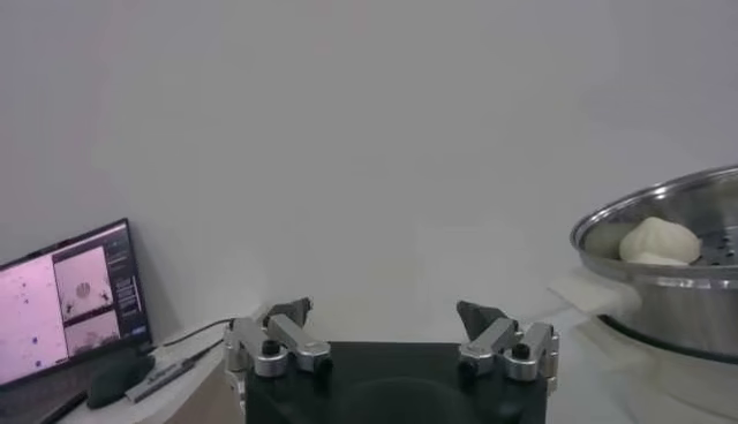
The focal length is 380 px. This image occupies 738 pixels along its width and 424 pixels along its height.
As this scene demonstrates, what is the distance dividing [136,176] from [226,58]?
28.9cm

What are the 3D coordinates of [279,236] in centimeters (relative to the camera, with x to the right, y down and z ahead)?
(-17.3, 4.4, 72.1)

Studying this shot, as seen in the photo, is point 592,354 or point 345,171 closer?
point 592,354

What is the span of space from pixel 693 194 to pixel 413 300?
0.446m

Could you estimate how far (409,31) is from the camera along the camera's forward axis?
659 mm

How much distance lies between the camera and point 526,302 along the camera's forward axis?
0.698 metres

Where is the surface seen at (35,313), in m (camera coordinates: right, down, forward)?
(-0.652, 0.194, 0.729)

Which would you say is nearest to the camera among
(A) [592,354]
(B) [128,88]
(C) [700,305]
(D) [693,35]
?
(C) [700,305]

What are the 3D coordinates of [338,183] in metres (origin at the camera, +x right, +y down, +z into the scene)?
(-0.060, -0.055, 0.701)

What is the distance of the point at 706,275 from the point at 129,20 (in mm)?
911

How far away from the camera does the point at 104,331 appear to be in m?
0.702

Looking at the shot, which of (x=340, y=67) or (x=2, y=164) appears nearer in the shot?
(x=340, y=67)

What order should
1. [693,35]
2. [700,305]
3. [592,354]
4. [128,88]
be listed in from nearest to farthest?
[700,305]
[592,354]
[693,35]
[128,88]

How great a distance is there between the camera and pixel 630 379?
1.152 ft

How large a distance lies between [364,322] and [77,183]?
2.065 feet

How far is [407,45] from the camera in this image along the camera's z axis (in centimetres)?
66.2

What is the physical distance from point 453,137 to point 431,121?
0.048m

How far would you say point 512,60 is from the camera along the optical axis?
25.46 inches

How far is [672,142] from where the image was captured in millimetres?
625

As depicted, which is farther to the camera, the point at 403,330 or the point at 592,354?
the point at 403,330

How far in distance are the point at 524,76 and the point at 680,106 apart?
0.837 feet

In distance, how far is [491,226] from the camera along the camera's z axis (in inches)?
27.01

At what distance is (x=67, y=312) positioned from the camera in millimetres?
719
